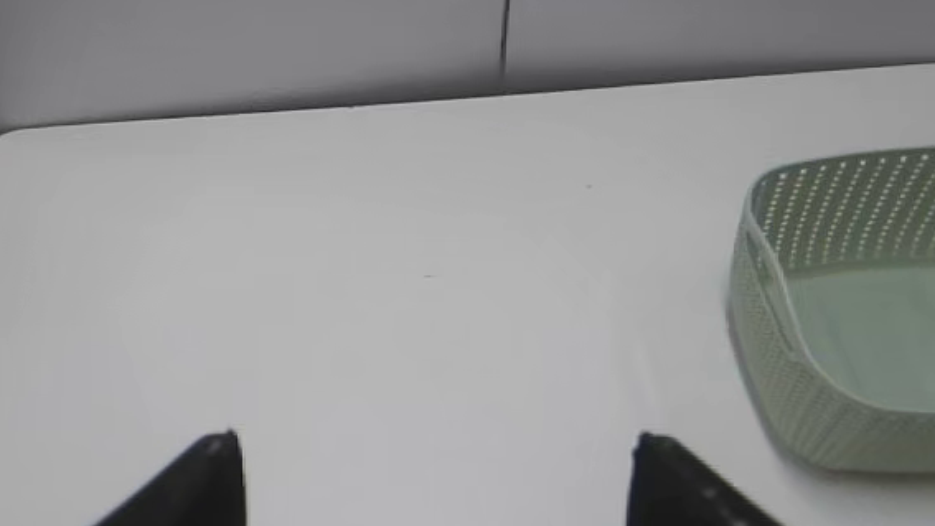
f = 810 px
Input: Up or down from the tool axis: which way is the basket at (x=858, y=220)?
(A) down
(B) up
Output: A
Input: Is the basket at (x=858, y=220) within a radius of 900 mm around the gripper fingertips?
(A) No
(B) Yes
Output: B
